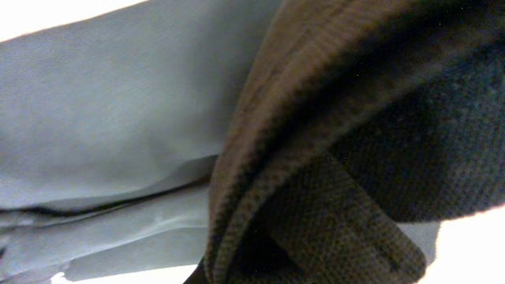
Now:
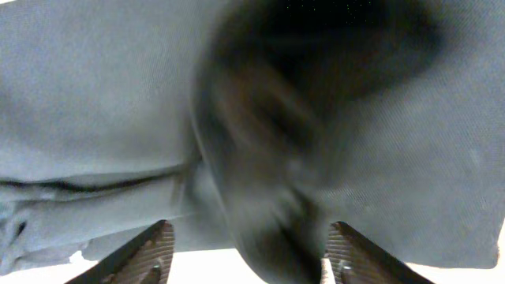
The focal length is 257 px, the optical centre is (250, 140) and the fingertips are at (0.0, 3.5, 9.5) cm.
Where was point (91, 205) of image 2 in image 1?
[69, 229]
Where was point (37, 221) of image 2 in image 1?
[16, 246]
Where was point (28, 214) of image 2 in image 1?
[6, 241]
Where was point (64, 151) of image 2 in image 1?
[42, 178]
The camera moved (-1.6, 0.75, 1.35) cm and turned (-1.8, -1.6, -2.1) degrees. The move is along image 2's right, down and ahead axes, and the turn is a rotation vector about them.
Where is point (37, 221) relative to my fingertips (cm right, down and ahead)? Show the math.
Same point in image 1: (16, 246)
Lens distortion: small
Corrected for the turn = (16, 246) rotated by (1.8, 1.6, 2.1) degrees = (28, 226)
Shift in x = 28 - 37 = -9 px, too small to triangulate
Estimated depth ≈ 18.1 cm
Right of the camera ≈ -15.2 cm
Down from the camera ≈ 5.7 cm
From the fingertips = (right, down, depth) - fingertips = (-15.2, 5.7, 18.1) - (0.0, 3.5, 9.5) = (-15.2, 2.2, 8.6) cm
Between the fingers? no
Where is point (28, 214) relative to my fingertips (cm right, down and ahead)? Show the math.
Same point in image 1: (6, 241)
Lens distortion: small
Corrected for the turn = (6, 241) rotated by (1.8, 1.6, 2.1) degrees = (19, 221)
Shift in x = 19 - 28 = -9 px, too small to triangulate
Estimated depth ≈ 18.3 cm
Right of the camera ≈ -16.0 cm
Down from the camera ≈ 5.4 cm
From the fingertips = (right, down, depth) - fingertips = (-16.0, 5.4, 18.3) - (0.0, 3.5, 9.5) = (-16.0, 1.9, 8.8) cm
Between the fingers? no
